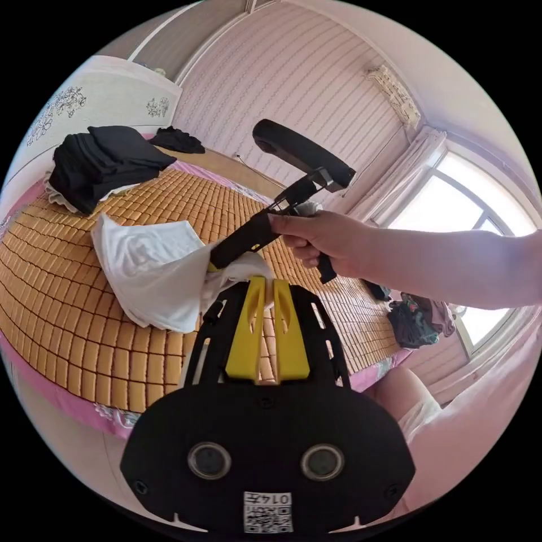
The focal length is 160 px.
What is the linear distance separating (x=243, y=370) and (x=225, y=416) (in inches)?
0.88

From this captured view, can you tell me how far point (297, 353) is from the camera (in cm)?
6.8

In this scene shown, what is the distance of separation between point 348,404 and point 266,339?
31.2cm

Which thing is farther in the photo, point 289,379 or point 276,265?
point 276,265

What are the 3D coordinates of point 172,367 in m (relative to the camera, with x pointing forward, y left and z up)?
(0.209, 0.168, -0.152)

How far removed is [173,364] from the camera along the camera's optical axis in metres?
0.214

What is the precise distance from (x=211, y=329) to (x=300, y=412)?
5.7cm

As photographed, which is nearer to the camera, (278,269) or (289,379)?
(289,379)

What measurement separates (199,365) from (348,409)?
64 mm

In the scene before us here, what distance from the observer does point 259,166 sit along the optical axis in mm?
1632

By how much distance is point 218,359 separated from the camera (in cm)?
6.3

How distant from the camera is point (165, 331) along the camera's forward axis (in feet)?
0.785

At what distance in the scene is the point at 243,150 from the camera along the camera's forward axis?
1.448 metres

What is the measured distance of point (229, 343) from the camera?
71mm

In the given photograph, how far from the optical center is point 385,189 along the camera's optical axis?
66.12 inches

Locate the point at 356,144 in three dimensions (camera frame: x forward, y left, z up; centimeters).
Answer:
(143.8, -107.3, 168.6)

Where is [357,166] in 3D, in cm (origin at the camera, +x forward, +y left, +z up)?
(167.3, -116.0, 150.6)

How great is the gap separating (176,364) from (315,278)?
1.959 feet

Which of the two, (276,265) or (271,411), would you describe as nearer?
(271,411)

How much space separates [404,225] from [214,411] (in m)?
2.725

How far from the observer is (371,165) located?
164.4cm
